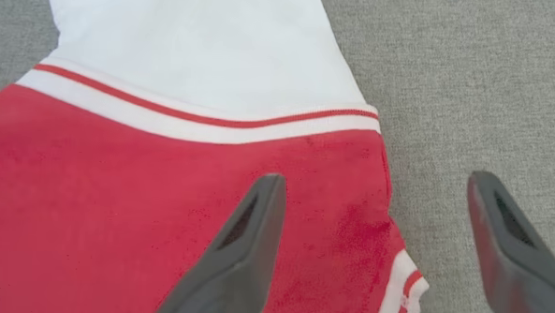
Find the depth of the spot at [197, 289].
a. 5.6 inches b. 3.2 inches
b
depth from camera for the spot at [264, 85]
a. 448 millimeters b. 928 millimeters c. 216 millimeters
c
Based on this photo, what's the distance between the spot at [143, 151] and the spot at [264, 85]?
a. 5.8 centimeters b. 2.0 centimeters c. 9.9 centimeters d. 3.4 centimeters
a
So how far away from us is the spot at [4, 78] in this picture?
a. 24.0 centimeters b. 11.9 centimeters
a
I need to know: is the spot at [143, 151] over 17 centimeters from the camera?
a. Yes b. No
a
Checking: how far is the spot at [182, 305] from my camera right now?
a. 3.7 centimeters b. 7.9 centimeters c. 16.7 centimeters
b
